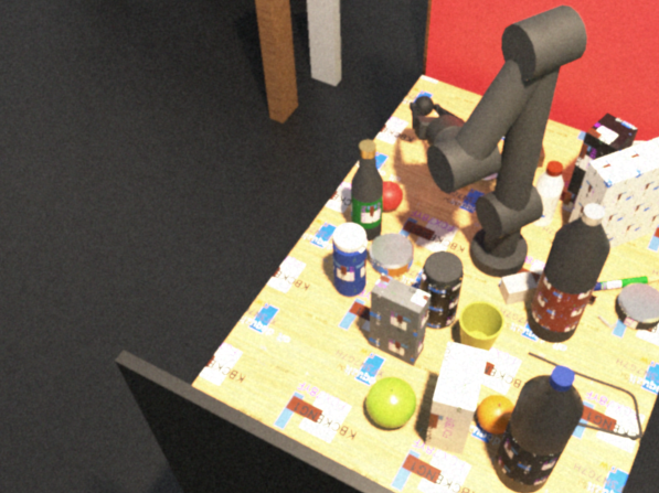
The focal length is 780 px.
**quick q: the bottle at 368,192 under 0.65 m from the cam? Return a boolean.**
False

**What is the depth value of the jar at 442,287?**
1.29 m

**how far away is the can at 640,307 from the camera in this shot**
1.37 m

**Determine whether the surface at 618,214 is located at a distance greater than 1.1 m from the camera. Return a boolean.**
True

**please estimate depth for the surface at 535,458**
1.09 m

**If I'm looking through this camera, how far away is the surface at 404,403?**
1.23 m

